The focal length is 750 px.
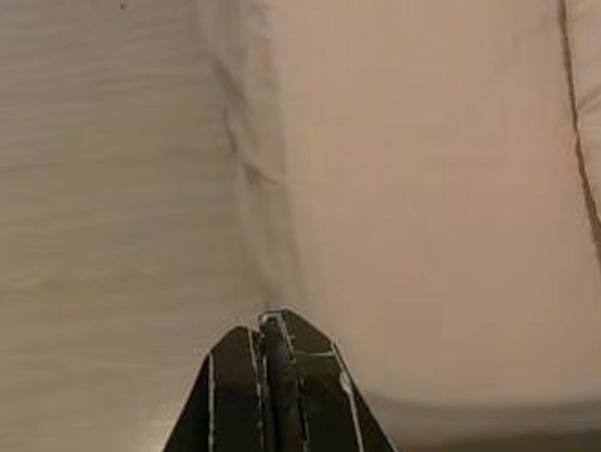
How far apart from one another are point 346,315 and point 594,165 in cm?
19.6

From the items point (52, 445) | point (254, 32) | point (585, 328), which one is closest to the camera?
point (585, 328)

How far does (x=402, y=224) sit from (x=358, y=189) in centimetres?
4.2

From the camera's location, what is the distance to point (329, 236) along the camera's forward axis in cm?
53.5

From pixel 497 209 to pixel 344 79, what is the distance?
0.161 metres

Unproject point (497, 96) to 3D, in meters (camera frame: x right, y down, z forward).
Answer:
(0.149, -0.097, 0.582)

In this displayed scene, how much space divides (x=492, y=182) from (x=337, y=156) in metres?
0.112

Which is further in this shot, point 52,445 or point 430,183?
point 52,445

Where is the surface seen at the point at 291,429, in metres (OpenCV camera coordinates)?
(-0.001, 0.022, 0.077)

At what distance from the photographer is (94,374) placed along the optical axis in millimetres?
905

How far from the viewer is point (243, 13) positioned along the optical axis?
2.236ft

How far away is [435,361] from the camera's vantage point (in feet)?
1.605

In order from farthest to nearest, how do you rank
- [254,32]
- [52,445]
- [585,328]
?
[52,445] → [254,32] → [585,328]

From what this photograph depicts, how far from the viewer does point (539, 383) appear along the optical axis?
48.0 centimetres

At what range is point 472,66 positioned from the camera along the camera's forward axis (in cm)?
59.7

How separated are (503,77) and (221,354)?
0.540m

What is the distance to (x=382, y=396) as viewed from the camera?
1.619 ft

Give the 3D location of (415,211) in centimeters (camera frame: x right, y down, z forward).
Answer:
(8.2, -0.9, 53.7)

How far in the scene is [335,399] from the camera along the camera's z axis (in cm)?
8.1

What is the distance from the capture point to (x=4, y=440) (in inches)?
33.82

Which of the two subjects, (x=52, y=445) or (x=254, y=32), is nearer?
(x=254, y=32)

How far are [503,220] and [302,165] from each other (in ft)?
0.494
